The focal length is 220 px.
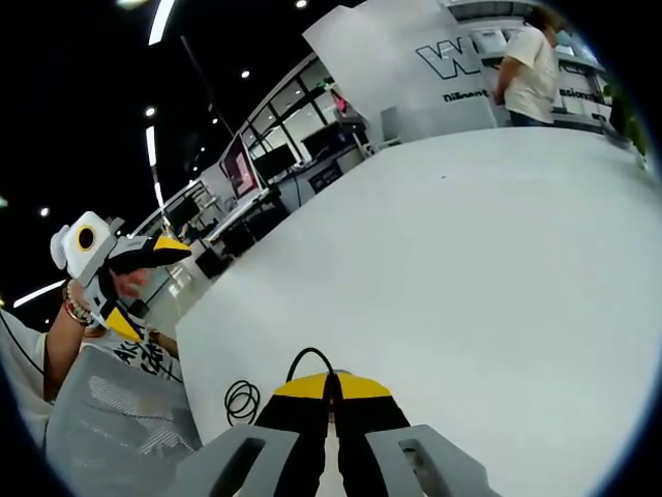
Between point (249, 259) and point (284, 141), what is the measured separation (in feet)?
13.117

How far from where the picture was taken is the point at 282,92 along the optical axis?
9.604 feet

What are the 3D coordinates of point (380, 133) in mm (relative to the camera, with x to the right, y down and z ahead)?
(501, -1425, 2002)

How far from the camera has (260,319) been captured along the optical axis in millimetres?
301

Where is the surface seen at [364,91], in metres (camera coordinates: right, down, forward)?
(0.328, -1.833, 1.750)

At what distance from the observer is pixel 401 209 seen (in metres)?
0.361

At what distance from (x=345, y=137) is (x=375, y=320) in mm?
2508

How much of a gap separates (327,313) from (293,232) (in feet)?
1.127

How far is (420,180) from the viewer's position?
1.426 feet

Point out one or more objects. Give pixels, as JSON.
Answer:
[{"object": "rubber ring", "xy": [309, 349]}]

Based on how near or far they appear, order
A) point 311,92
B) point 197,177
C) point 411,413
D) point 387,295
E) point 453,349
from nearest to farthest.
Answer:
point 411,413 → point 453,349 → point 387,295 → point 311,92 → point 197,177

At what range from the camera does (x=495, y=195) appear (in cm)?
25.6

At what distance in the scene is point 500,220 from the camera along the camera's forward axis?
214 millimetres

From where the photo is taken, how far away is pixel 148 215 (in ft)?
12.662

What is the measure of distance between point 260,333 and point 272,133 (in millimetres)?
4519

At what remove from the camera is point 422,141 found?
2.708ft

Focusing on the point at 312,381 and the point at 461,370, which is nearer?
the point at 312,381

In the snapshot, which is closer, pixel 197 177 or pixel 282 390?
pixel 282 390
